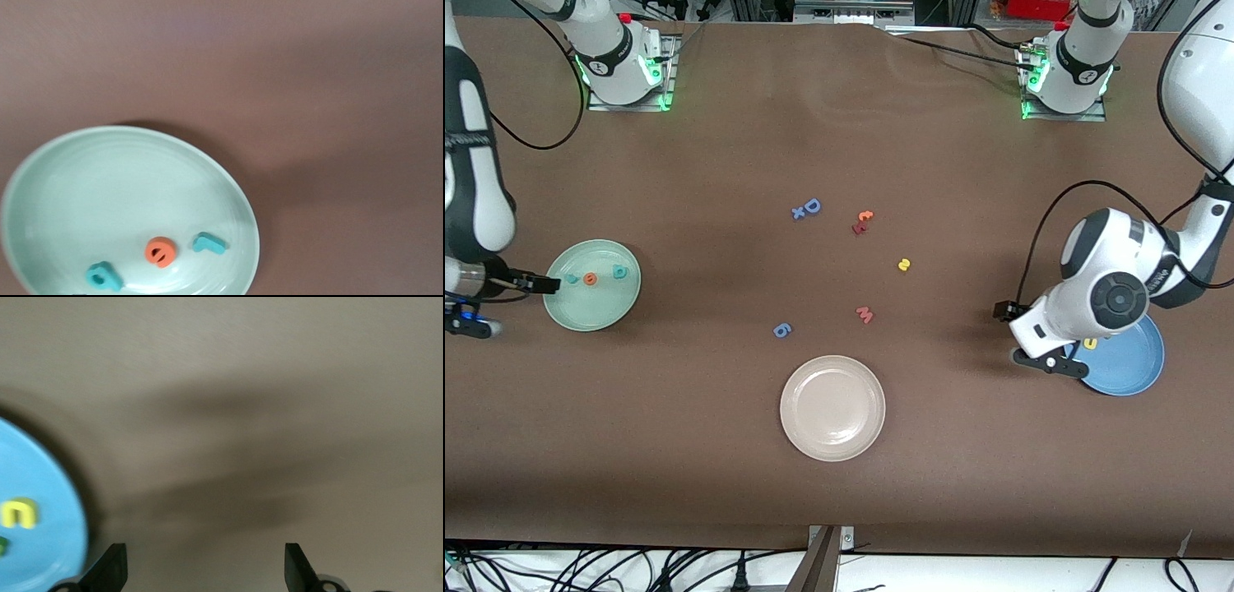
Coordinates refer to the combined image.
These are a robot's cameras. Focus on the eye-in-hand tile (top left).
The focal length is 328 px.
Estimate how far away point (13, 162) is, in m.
0.251
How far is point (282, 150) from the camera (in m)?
0.241
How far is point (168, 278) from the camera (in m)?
0.290
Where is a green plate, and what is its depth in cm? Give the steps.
Position in the image: (130, 150)
Edges: (13, 173), (246, 292)
Size in the image = √((246 − 13)² + (292 − 173)²) = 262 px
Physical size ≈ 19.6 cm
Depth = focal length × physical size ÷ size in the image = 328 × 19.6 ÷ 262 = 24.5 cm
